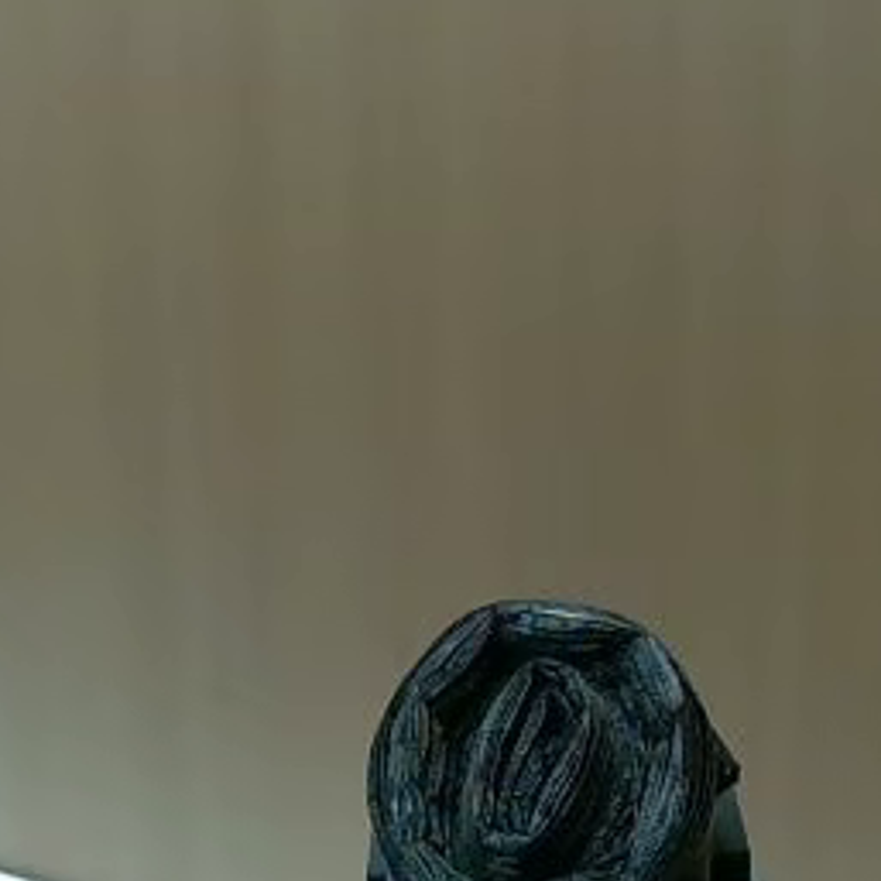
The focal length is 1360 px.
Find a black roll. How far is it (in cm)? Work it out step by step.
Location: (546, 762)
Edge pixels: (385, 860), (706, 835)
Apparent size = √((706 - 385)² + (860 - 835)²) = 322 px
Actual size ≈ 3.1 cm
Depth = focal length × actual size / apparent size = 1360 × 3.1 / 322 = 13.1 cm
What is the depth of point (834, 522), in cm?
47.9
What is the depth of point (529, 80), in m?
0.480
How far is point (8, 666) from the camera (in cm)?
64.3
